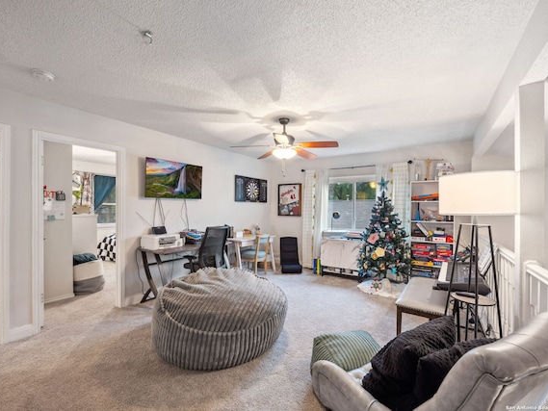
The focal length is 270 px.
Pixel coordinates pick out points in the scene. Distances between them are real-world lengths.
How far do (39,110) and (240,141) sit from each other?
2.45 meters

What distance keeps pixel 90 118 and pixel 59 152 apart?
1020mm

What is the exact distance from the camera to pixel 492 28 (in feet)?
5.09

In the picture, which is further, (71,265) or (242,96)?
(71,265)

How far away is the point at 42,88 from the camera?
253cm

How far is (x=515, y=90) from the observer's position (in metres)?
1.71

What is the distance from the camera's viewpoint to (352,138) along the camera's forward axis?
405cm

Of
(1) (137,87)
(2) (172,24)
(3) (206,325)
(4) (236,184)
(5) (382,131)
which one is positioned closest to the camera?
(2) (172,24)

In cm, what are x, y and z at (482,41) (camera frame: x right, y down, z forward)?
(134, -105, 168)

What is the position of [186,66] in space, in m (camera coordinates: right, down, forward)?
(-0.68, -1.08, 2.11)

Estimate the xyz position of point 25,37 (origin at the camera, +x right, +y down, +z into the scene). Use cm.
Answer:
(-160, -109, 177)

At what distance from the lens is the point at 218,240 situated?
12.7ft

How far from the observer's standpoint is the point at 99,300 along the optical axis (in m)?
3.70

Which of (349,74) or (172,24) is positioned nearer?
(172,24)

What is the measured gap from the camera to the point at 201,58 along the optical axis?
1.98 m

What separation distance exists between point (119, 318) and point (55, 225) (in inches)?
66.2

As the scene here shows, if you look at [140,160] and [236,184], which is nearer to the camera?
[140,160]

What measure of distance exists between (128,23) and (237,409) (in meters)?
2.48

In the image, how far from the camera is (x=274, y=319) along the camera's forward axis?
234 centimetres

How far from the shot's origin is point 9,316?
259 centimetres

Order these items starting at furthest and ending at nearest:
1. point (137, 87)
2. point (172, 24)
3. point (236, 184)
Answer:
point (236, 184) > point (137, 87) > point (172, 24)

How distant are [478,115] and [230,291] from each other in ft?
10.7

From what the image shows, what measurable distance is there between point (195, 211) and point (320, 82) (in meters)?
3.03
